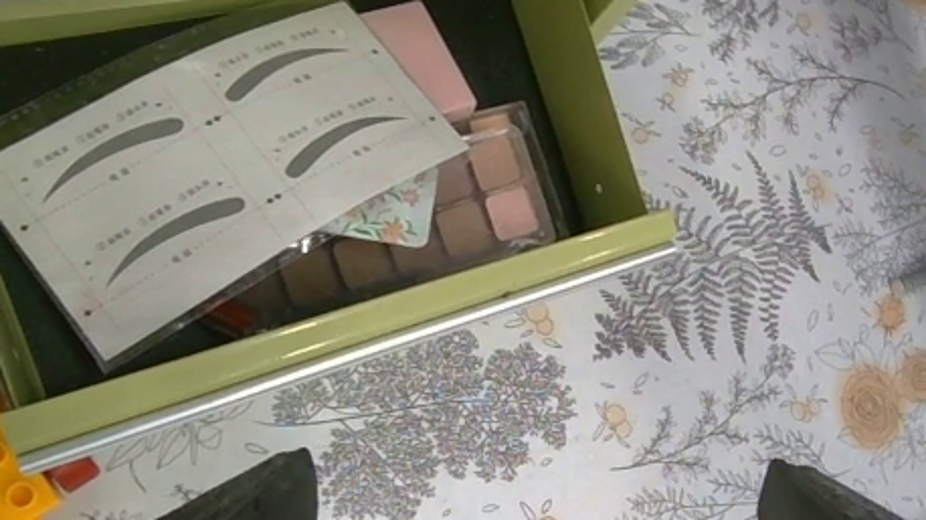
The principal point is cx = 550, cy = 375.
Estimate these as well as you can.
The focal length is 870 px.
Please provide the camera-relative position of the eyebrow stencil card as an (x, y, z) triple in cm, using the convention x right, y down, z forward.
-12.8, -6.6, 29.5
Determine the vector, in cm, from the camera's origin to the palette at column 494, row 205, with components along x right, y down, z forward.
-2.2, -6.8, 34.9
